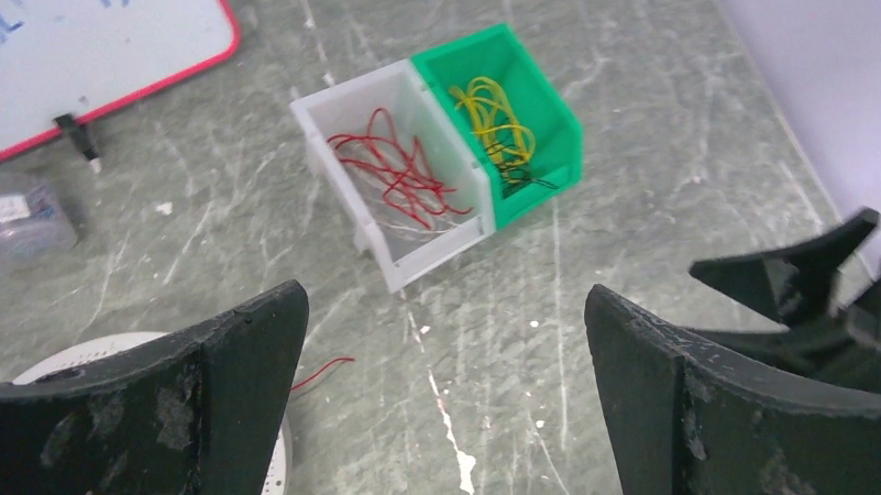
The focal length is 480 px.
Operator: How far should the hand move laterally to line up with the white bin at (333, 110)?
1. right by 11.5 cm
2. left by 11.5 cm
Robot: 2
Operator: Would the white bin remain out ahead of the end effector after it moves 69 cm forward?
1. No
2. Yes
Robot: 1
